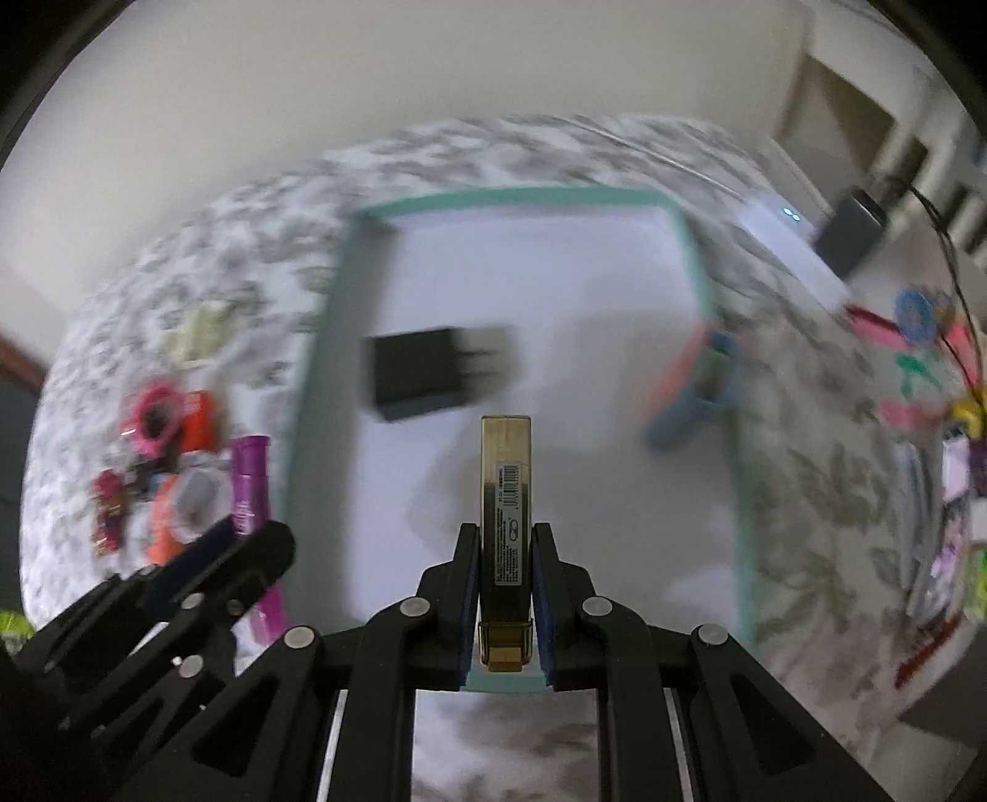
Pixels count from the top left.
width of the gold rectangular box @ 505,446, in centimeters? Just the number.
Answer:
1.4
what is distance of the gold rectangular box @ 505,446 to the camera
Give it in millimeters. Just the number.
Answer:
115
